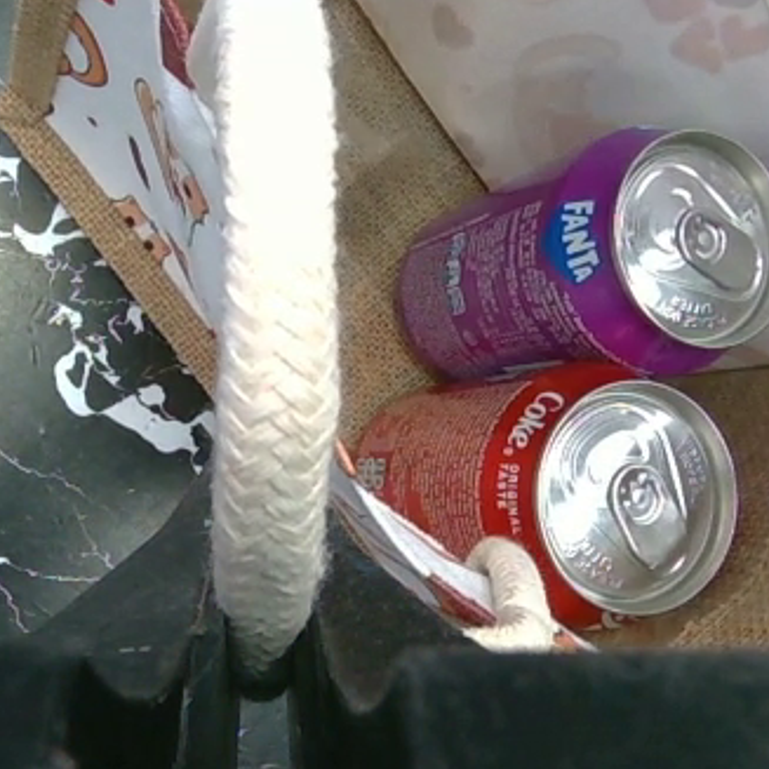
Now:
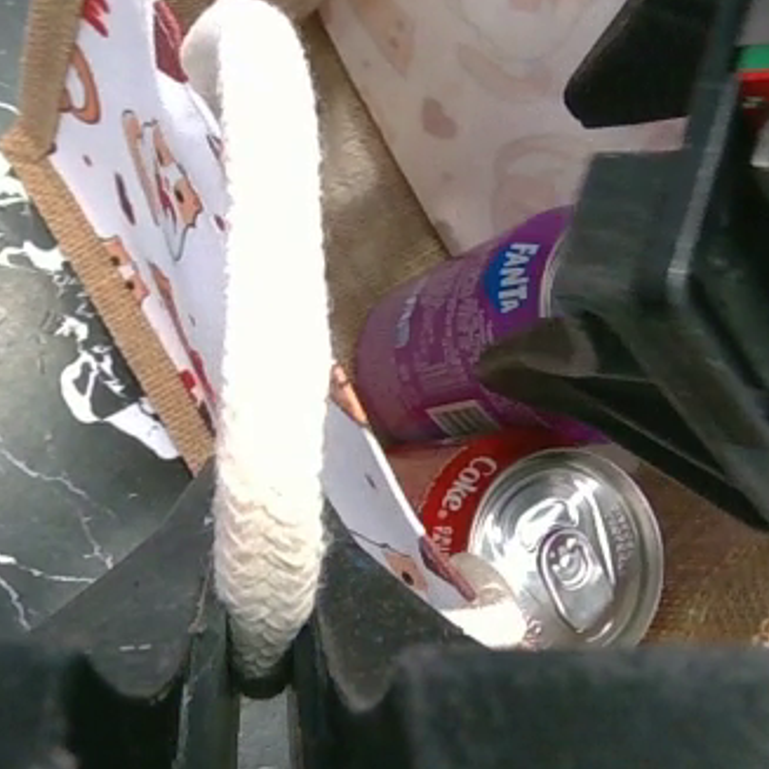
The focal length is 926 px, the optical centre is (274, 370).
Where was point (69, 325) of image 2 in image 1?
[62, 313]
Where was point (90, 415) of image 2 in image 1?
[86, 408]
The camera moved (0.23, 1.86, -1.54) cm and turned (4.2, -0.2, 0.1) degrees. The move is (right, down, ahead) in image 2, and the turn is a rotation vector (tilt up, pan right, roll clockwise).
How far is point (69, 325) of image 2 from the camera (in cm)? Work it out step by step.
In image 1: (62, 313)
Lens distortion: small
Without the rotation = (62, 313) rotated by (-4.2, 0.2, -0.1) degrees = (66, 381)
Shift in y = 381 − 325 = 56 px
Pixels from centre = 381 − 370 = 11 px
Depth = (focal length × move down − pixels from centre × move ahead) / shift = (926 × 1.86 − 11 × (-1.54)) / 56 = (1722.36 − (-16.94)) / 56 = 1739.3 / 56 = 31.1 cm
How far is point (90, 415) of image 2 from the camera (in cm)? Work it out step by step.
In image 1: (86, 408)
Lens distortion: small
Without the rotation = (86, 408) rotated by (-4.2, 0.2, -0.1) degrees = (88, 477)
Shift in y = 477 − 415 = 62 px
Pixels from centre = 477 − 370 = 107 px
Depth = (focal length × move down − pixels from centre × move ahead) / shift = (926 × 1.86 − 107 × (-1.54)) / 62 = (1722.36 − (-164.78)) / 62 = 1887.14 / 62 = 30.4 cm
